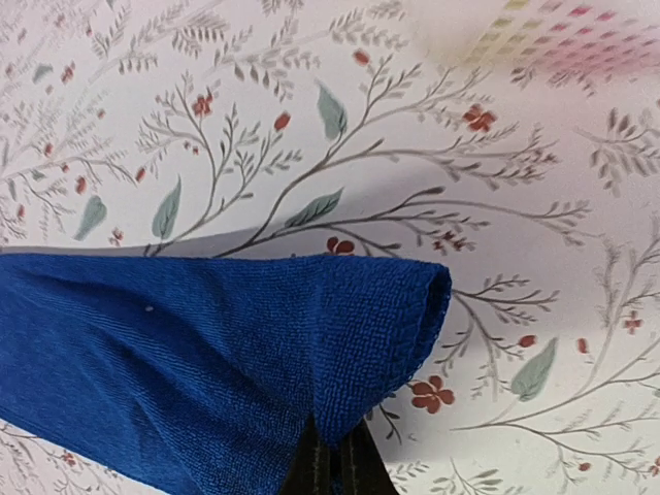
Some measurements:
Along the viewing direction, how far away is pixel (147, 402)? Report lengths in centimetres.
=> 15.0
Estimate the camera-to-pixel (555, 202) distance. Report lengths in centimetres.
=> 13.7
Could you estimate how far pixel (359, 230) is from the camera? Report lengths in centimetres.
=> 15.1
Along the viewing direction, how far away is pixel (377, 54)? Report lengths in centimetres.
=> 15.3
